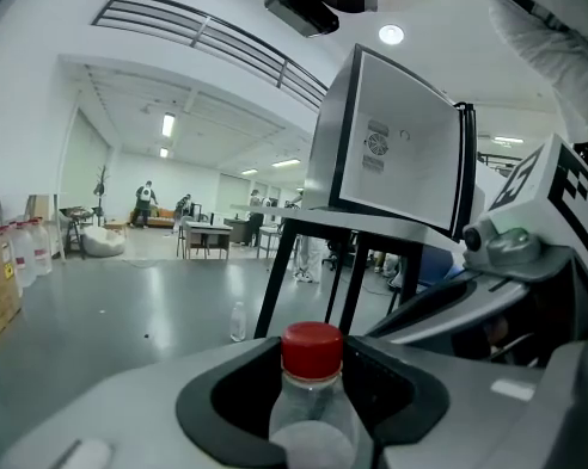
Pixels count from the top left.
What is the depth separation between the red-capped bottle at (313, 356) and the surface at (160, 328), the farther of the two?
Approx. 83 centimetres.

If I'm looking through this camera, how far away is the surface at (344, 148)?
Approx. 35 centimetres.

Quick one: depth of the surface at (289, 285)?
Approx. 202 centimetres.

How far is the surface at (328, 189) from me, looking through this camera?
Approx. 38 centimetres.

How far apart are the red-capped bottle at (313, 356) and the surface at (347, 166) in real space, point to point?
Approx. 38 centimetres.

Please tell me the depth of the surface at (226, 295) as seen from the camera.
Approx. 153 centimetres.

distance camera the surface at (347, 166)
Approx. 37 centimetres.

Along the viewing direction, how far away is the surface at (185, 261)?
Approx. 228 centimetres.

